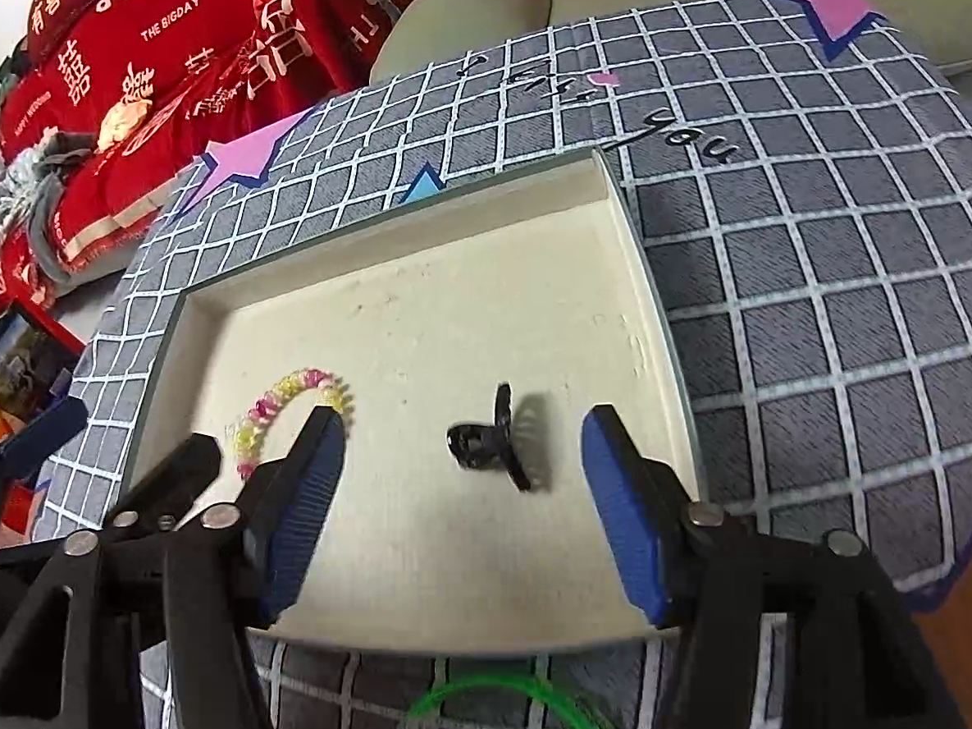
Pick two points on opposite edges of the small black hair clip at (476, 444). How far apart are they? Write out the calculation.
Real span ≈ 2.5 cm
Edges: (449, 451), (513, 437)
Span in the image = √((513 − 449)² + (451 − 437)²) = 66 px
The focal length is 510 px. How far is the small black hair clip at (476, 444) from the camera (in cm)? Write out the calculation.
Distance = focal length × real span / span in the image = 510 × 2.5 / 66 = 19.3 cm
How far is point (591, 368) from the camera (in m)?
0.204
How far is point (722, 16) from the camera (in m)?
0.322
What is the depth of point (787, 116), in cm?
24.1
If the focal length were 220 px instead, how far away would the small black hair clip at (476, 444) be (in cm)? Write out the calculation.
Distance = focal length × real span / span in the image = 220 × 2.5 / 66 = 8.3 cm
